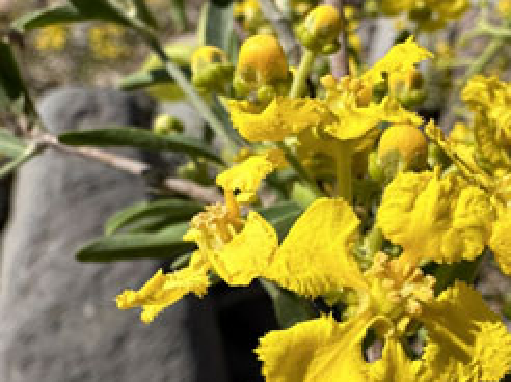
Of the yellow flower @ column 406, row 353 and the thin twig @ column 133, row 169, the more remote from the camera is the thin twig.
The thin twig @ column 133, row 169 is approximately 0.1 inches in width.
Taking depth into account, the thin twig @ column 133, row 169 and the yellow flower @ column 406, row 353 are 3.1 inches apart.
